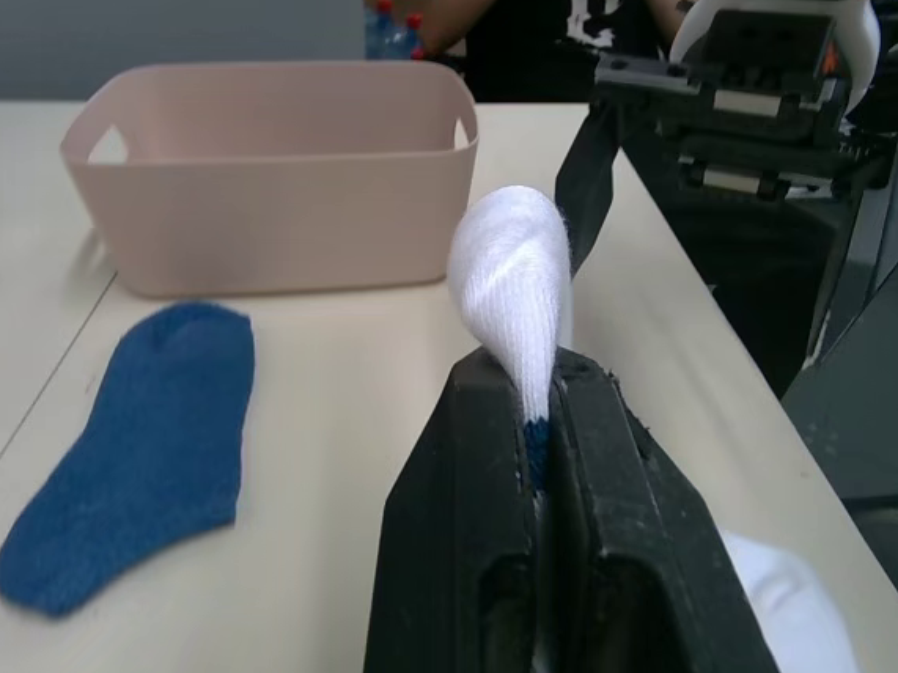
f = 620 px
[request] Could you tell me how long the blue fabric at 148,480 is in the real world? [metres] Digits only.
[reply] 0.17
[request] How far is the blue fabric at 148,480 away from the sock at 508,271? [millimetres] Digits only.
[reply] 247
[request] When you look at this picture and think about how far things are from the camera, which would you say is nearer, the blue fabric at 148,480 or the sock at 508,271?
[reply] sock
